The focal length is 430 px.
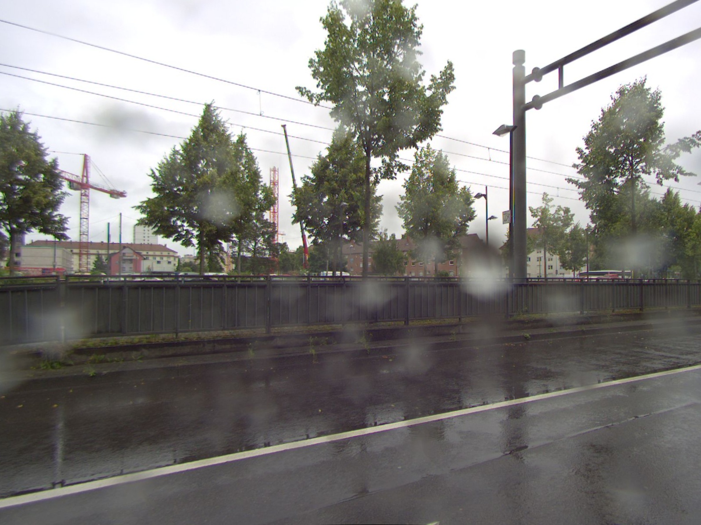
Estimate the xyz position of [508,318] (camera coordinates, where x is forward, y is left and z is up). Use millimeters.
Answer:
(9887, -3709, -1251)

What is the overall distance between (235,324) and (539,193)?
26381 mm

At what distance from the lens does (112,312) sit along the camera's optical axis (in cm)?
642

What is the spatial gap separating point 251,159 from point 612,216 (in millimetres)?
14464

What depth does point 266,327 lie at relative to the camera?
7.25m

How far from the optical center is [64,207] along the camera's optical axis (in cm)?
2747

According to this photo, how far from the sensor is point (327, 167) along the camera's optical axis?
31.5 meters

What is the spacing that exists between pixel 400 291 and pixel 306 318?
2.02m

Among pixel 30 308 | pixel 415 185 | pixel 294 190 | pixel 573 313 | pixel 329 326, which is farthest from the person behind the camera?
pixel 294 190

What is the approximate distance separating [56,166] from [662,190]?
6800 centimetres

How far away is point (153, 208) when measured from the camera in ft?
91.8

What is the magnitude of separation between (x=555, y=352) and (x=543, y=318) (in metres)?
1.04

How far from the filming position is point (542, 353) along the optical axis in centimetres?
1054

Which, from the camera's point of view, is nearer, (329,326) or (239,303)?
(239,303)

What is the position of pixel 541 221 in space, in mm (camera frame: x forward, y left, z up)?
(28162, -12758, 2626)

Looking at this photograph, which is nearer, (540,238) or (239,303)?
(239,303)

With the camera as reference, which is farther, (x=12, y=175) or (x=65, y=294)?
(x=12, y=175)

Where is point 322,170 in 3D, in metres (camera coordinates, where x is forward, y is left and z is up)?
(33.74, 2.12, 6.89)

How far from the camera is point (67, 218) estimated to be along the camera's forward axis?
27510 millimetres

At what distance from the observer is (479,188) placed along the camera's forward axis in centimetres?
2667

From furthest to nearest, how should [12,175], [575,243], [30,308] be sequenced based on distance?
[575,243] > [12,175] > [30,308]

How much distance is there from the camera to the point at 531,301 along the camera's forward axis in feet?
34.3

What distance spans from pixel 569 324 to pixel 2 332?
10.7 metres
